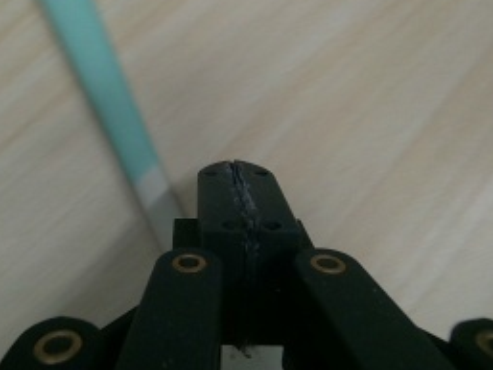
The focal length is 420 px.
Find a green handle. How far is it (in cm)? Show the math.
Location: (94, 85)
Edge pixels: (72, 63), (110, 46)
Size in pixels = sqrt((110 - 72)^2 + (63 - 46)^2) = 42 px
Actual size ≈ 1.3 cm
Distance from the camera = focal length * actual size / size in pixels = 420 * 1.3 / 42 = 13.0 cm
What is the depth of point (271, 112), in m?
0.125
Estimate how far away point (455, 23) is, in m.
0.136
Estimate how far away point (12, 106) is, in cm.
12.3
